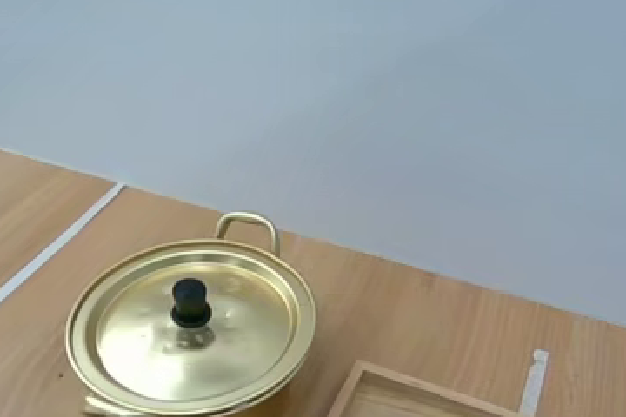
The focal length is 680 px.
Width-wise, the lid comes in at 16.5 cm.
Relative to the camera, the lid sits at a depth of 45.1 cm.
